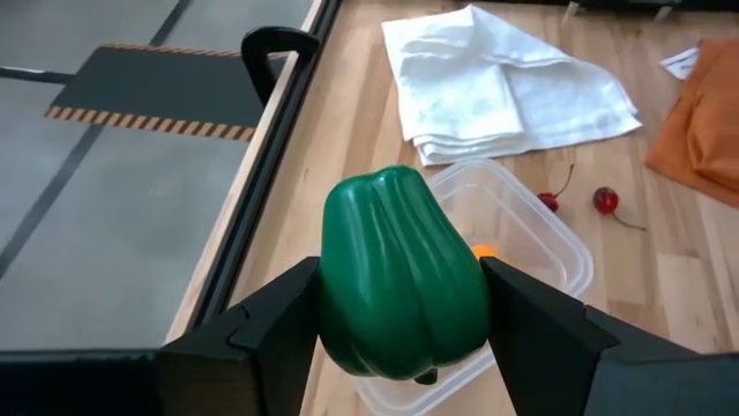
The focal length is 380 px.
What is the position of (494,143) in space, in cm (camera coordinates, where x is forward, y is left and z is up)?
(38.8, -12.8, 7.0)

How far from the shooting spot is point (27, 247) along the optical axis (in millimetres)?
1326

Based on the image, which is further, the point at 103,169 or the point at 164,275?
the point at 103,169

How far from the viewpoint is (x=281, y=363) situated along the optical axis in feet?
0.23

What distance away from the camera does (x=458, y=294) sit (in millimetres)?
85

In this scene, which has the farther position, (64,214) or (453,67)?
(64,214)

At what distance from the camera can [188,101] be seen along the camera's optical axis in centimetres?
162.3

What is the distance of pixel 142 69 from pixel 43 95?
0.46 meters

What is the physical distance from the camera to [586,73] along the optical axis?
42.2 centimetres

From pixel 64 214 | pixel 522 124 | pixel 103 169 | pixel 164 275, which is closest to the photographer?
pixel 522 124

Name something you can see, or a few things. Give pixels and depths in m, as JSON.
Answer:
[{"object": "green toy pepper", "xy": [402, 277], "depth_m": 0.086}, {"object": "black frame rail", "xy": [289, 111], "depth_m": 0.423}]

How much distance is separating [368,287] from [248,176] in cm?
32.5

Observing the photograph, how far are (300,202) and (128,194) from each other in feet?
4.37

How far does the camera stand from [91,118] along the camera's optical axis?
1.62 m

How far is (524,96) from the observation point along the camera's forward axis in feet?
1.38

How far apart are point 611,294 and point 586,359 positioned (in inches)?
11.97

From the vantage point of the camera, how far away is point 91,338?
1155 mm

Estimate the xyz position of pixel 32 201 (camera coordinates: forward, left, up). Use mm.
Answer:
(1423, 1304, 38)
